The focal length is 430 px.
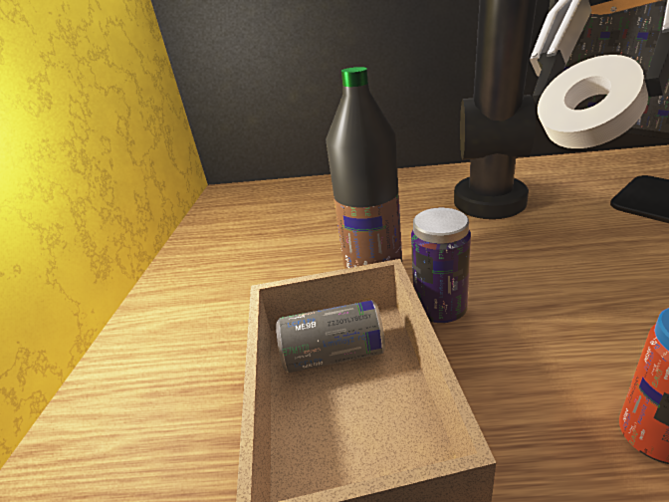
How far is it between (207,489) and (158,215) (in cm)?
55.7

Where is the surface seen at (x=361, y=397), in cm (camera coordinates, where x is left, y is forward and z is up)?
(-3.1, 48.5, -16.5)

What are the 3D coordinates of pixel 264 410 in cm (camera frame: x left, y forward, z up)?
(7.1, 45.3, -16.4)

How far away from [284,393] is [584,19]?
48.3 centimetres

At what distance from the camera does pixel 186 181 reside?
3.222ft

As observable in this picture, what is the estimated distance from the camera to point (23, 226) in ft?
1.769

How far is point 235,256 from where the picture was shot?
0.790 meters

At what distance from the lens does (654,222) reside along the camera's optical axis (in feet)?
2.316

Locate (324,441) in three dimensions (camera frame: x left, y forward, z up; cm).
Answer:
(1.0, 44.7, -19.6)

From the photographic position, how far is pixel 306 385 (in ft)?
1.680

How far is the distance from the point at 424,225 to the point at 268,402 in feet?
0.886

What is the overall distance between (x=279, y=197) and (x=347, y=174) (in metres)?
0.476

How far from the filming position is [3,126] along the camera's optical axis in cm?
52.4

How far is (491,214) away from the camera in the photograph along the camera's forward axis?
0.776 m

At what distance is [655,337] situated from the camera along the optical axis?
343 mm

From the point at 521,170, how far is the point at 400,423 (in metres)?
0.714

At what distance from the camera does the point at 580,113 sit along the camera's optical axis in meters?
0.299
